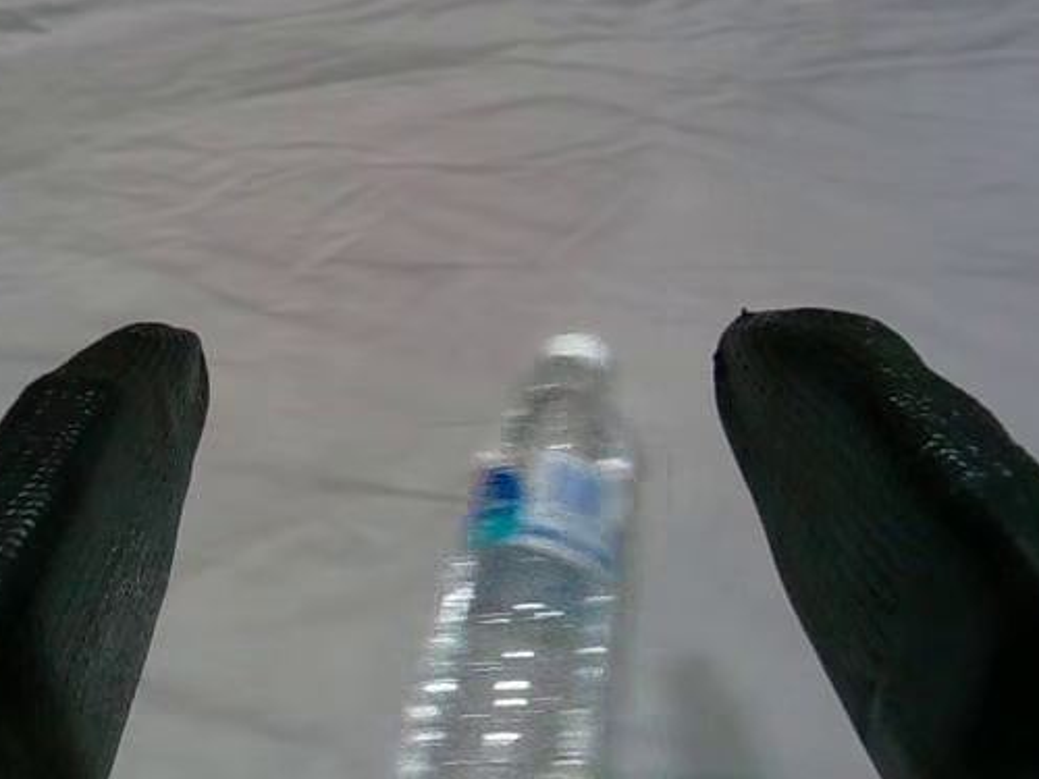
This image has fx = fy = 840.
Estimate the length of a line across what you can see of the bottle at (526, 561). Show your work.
True size: about 6.3 cm
Edge pixels: (457, 554), (623, 571)
Apparent size = sqrt((623 - 457)^2 + (571 - 554)^2) = 167 px
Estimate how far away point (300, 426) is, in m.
0.369
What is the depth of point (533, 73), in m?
0.543
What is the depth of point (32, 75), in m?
0.598
